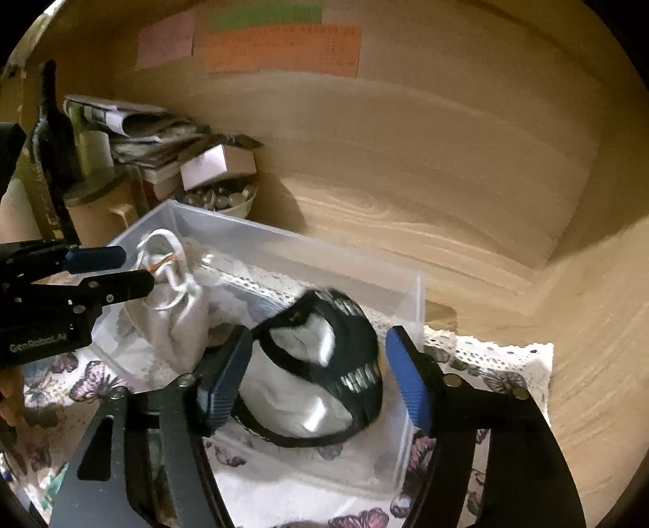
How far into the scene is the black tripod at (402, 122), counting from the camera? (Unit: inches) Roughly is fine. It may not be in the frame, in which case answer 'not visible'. not visible
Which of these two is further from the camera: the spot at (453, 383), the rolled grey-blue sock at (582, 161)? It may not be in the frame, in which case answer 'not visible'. not visible
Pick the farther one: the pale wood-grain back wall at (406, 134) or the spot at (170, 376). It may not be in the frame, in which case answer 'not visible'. pale wood-grain back wall at (406, 134)
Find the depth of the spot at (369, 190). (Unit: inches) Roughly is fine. 11
